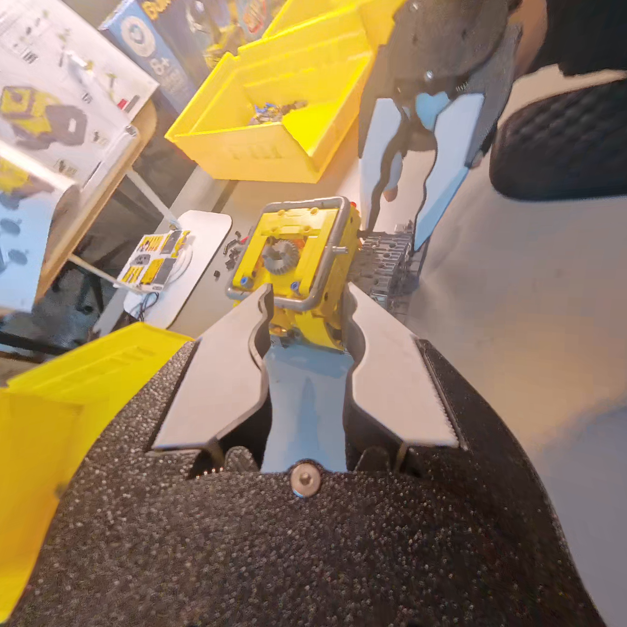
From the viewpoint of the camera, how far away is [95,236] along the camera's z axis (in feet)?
7.994

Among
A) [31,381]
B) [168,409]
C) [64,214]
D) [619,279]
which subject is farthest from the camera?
[31,381]

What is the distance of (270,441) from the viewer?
26.8cm

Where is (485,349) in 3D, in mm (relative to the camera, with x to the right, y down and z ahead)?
(143, 30, 219)

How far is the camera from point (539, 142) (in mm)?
249

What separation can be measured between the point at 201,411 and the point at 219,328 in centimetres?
3.7

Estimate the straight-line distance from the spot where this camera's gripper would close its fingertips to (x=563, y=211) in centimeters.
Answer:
25.0

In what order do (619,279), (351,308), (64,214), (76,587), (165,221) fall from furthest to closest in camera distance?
1. (165,221)
2. (64,214)
3. (619,279)
4. (351,308)
5. (76,587)

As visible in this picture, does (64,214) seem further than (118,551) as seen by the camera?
Yes

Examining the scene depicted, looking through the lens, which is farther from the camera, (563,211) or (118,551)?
(563,211)

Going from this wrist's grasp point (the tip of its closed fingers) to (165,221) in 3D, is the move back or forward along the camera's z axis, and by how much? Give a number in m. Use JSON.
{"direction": "forward", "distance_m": 0.410}

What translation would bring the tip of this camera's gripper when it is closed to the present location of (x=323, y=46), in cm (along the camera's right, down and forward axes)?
(1.5, -39.3, 24.8)

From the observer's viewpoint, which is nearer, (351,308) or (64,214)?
(351,308)

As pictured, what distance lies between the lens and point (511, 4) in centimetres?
15.3

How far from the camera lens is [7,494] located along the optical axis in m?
0.323

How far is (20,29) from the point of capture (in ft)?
0.937

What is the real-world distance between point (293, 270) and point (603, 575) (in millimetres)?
259

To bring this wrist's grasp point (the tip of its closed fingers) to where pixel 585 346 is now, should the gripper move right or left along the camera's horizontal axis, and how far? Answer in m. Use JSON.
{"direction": "right", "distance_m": 0.199}

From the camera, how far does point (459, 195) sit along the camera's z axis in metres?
0.286

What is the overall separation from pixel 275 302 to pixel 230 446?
12.6 centimetres

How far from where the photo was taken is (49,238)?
28.6 cm

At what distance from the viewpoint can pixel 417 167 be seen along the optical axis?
32.6cm

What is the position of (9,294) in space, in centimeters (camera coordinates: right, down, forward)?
(-31.2, -2.0, 27.0)

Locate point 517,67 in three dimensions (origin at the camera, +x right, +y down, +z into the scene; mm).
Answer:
(150, -181, 194)

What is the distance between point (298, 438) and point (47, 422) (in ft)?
1.276

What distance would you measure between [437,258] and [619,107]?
191 millimetres

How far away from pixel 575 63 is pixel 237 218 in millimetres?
421
